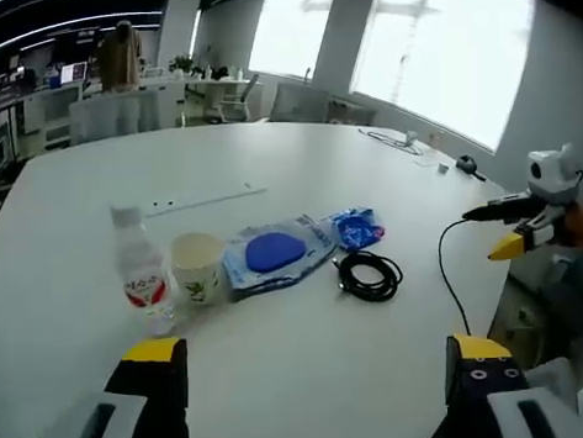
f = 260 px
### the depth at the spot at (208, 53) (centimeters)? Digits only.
516.8

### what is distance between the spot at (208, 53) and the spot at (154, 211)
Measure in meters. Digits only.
6.411

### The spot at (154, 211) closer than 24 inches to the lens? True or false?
true

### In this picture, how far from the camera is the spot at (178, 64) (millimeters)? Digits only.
2802

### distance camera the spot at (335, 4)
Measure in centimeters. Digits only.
244.3

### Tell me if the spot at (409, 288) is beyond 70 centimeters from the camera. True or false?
false

